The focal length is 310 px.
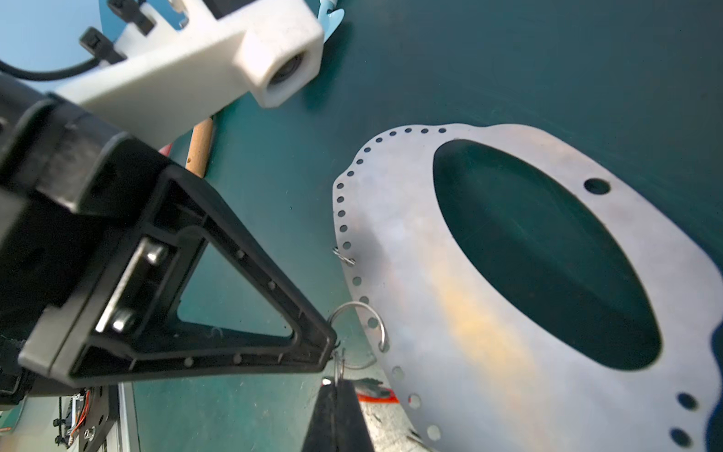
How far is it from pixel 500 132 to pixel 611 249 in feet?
0.235

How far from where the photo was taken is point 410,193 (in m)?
0.177

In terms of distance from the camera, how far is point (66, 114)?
0.072 m

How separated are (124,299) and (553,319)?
16.0 cm

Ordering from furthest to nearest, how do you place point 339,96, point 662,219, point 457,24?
point 339,96, point 457,24, point 662,219

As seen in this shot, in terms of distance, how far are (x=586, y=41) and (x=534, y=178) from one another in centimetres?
7.1

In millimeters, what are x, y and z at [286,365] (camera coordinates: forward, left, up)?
(127, 32, -54)

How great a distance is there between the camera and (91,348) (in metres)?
0.089

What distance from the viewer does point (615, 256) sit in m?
0.131

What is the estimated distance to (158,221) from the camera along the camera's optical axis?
95 mm

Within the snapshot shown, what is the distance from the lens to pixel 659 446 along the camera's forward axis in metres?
0.101

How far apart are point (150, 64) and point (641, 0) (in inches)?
8.53

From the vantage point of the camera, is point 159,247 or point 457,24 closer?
point 159,247

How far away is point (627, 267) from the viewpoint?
0.128 metres

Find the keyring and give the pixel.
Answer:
(383, 337)

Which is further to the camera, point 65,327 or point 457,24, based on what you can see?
point 457,24

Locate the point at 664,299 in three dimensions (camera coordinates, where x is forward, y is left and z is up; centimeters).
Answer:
(11.5, -10.1, -2.3)

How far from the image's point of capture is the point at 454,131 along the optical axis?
18.3cm
